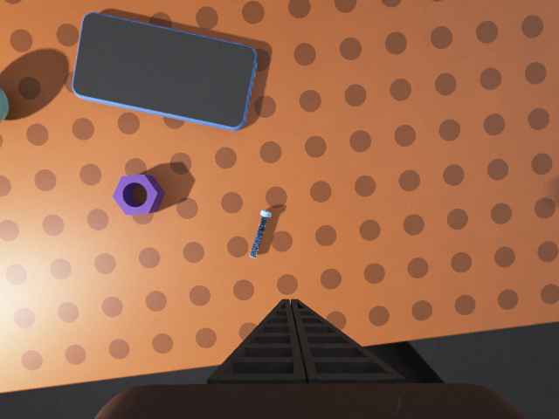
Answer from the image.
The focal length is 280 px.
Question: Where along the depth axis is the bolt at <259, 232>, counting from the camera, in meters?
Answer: 0.243

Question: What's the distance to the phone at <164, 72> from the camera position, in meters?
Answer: 0.233

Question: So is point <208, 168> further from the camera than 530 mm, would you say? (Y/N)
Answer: N

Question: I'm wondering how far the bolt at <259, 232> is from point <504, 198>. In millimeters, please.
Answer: 219

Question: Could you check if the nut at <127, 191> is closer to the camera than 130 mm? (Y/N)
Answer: N

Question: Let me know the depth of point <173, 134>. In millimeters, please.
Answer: 245

